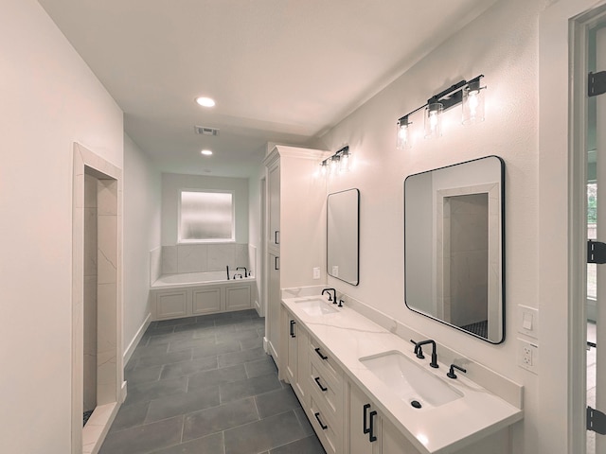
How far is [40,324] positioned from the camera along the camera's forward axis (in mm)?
1178

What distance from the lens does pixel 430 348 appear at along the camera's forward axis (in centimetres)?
150

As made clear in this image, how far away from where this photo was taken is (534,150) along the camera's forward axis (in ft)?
3.36

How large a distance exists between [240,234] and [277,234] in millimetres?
3191

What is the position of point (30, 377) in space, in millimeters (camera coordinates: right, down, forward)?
(-1212, 673, 1105)

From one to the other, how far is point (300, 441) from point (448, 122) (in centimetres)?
240

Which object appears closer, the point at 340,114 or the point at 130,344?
the point at 340,114

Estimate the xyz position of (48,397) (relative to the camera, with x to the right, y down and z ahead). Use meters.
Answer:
(-1.26, 0.85, 1.23)

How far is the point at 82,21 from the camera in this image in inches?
49.6

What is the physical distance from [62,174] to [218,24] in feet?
3.82

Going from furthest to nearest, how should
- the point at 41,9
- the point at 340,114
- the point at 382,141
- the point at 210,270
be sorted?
the point at 210,270
the point at 340,114
the point at 382,141
the point at 41,9

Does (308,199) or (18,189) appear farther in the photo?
(308,199)

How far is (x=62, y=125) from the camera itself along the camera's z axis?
1352 millimetres

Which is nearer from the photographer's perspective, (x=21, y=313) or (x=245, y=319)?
(x=21, y=313)

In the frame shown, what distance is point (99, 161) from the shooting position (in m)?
1.81

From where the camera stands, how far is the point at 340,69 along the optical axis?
5.42 ft

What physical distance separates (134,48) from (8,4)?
0.55 m

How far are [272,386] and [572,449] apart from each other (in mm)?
2235

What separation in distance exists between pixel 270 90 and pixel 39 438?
7.84 feet

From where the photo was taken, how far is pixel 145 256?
379 cm

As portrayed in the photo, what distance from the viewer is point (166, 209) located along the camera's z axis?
5191mm

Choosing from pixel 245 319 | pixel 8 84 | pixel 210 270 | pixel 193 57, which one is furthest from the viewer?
pixel 210 270

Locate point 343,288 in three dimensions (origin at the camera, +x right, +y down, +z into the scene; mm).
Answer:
(397, 612, 2451)
